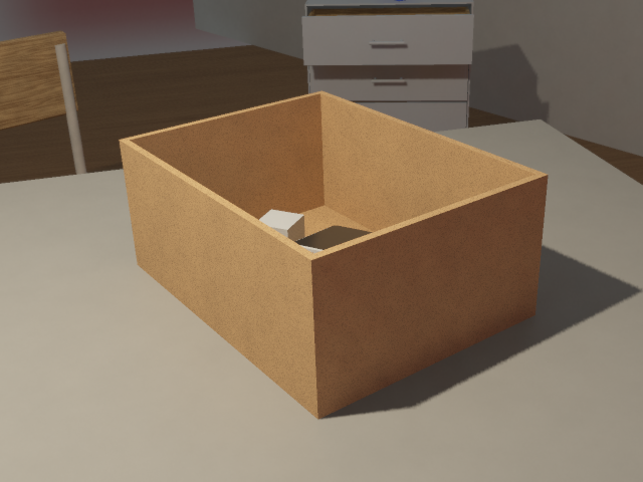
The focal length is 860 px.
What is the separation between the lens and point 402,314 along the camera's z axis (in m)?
0.83

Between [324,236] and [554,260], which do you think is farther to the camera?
[554,260]

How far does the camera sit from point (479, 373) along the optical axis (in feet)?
2.85

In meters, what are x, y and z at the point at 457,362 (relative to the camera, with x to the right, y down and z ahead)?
(0.141, 0.125, 0.887)

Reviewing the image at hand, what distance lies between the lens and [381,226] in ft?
3.75

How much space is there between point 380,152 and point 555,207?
0.29 m

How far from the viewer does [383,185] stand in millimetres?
1114

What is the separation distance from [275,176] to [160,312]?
278mm

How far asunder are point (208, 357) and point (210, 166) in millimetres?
297

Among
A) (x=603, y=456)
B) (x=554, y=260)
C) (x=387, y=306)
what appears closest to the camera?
(x=603, y=456)

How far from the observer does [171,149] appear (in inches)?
41.92

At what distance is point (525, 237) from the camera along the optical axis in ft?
2.96

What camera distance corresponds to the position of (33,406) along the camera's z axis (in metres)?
0.84

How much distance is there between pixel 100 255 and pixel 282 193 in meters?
0.26

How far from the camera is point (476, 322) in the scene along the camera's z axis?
2.967ft

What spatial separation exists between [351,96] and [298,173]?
1.67 meters

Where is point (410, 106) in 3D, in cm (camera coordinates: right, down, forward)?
(29.1, -44.0, 281.5)

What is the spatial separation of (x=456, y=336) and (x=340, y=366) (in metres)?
0.15

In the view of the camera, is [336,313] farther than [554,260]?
No

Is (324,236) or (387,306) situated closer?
(387,306)

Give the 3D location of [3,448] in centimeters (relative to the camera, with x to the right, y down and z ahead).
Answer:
(-29.2, 19.0, 78.8)

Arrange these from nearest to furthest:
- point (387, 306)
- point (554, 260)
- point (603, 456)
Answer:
point (603, 456) → point (387, 306) → point (554, 260)

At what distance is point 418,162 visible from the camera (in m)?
1.04
